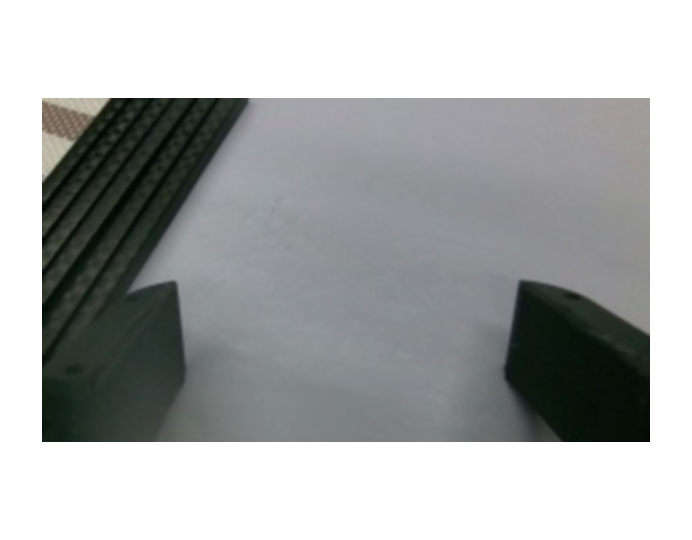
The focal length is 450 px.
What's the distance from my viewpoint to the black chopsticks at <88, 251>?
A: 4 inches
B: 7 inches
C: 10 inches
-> A
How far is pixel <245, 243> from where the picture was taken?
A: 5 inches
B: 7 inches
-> A
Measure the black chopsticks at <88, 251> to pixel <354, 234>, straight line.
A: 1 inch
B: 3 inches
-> B
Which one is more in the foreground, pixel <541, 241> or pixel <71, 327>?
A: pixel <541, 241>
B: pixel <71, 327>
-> B
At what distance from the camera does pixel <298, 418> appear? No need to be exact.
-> 4 inches
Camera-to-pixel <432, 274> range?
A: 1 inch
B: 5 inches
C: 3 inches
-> B
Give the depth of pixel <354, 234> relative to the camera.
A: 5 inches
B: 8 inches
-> A
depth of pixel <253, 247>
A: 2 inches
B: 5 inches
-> B
